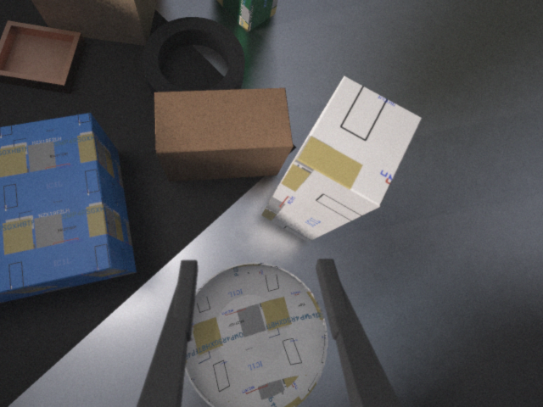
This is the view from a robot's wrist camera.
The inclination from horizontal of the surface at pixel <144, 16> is 90°.
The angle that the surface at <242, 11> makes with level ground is 90°.
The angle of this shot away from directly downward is 17°.
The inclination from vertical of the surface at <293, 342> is 58°.
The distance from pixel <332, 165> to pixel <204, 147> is 4.7 inches.
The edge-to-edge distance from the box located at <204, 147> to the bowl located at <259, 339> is 3.6 inches.
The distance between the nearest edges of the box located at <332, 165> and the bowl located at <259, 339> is 1.6 inches.
